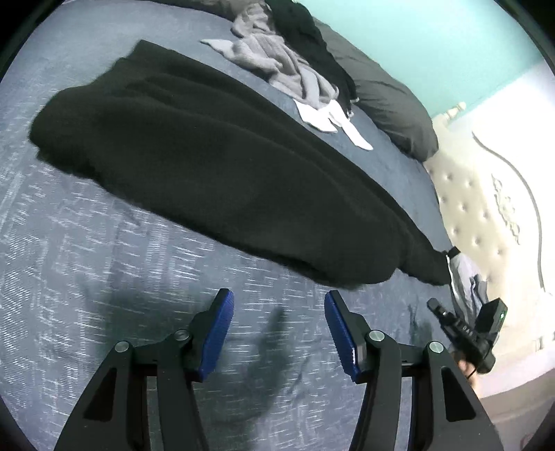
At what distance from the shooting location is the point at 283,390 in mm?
150

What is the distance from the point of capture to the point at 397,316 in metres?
0.31

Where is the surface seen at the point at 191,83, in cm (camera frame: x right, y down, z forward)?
(-8.6, -15.1, 15.9)

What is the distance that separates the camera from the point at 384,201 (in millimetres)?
355

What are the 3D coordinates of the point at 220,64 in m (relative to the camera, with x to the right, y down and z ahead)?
(-0.099, -0.291, 0.266)

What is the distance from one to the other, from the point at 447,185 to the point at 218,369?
1.28m

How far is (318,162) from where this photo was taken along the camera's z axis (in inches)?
9.64

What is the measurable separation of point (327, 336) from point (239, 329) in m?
0.10

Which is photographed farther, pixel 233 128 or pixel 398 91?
pixel 398 91

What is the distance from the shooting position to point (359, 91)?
64.7cm

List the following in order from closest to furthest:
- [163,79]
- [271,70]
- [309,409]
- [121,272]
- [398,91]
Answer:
[121,272]
[163,79]
[309,409]
[271,70]
[398,91]

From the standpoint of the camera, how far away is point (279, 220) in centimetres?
17.2

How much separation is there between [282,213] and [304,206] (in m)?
0.02

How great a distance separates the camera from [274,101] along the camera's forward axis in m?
0.32

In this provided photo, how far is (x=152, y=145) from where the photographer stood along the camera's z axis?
11.3cm

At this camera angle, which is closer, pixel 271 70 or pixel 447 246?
pixel 271 70

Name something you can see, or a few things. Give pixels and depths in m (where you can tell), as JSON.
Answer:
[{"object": "pale garment", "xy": [465, 277]}, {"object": "tufted headboard", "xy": [485, 215]}, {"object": "long black garment", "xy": [215, 167], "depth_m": 0.141}, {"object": "blue-grey bedspread", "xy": [103, 260], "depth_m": 0.102}]

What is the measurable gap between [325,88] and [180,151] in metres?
0.46
